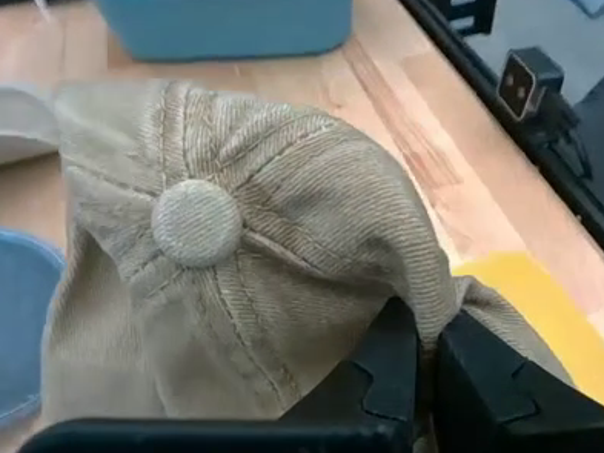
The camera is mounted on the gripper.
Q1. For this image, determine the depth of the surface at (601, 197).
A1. 34.8 cm.

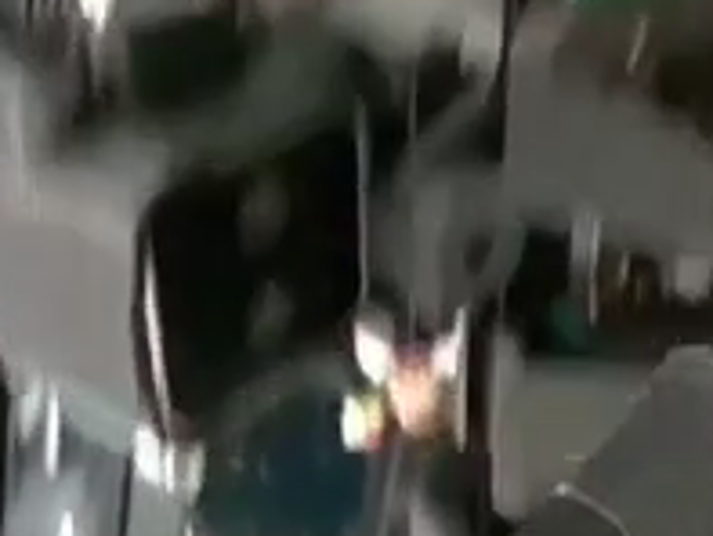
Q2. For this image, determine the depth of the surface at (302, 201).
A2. 19.6 cm.

